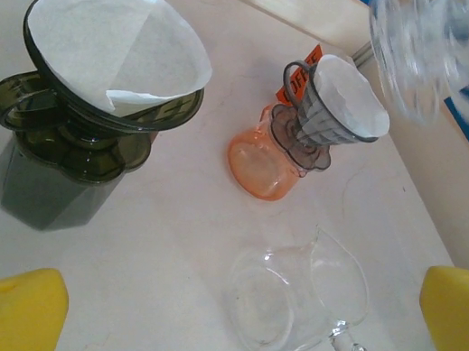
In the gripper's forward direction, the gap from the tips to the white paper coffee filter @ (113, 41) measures 16.3 cm.
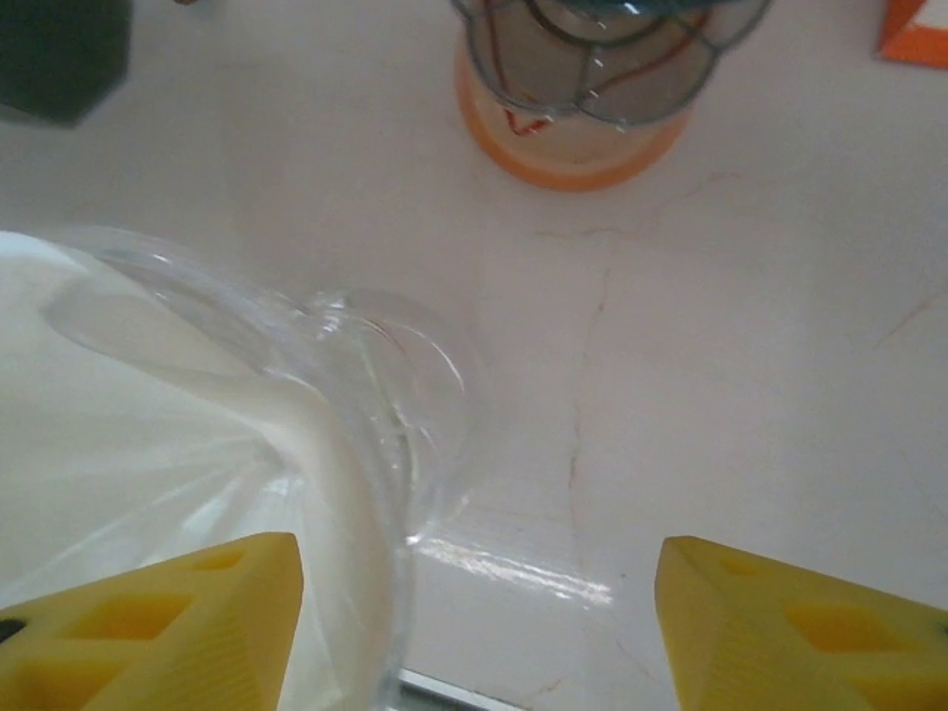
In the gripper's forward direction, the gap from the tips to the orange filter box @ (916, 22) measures 20.3 cm.
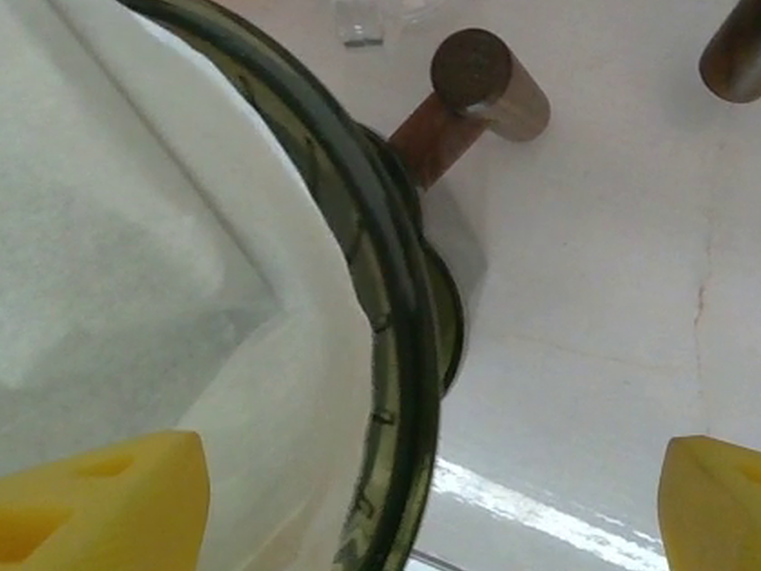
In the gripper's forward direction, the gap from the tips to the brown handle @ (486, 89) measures 8.7 cm.
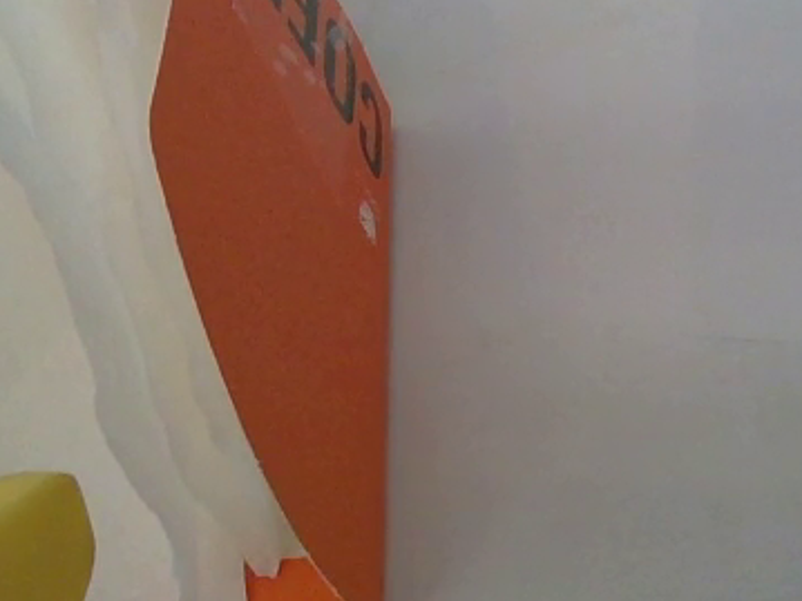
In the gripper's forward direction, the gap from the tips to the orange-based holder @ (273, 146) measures 6.6 cm.
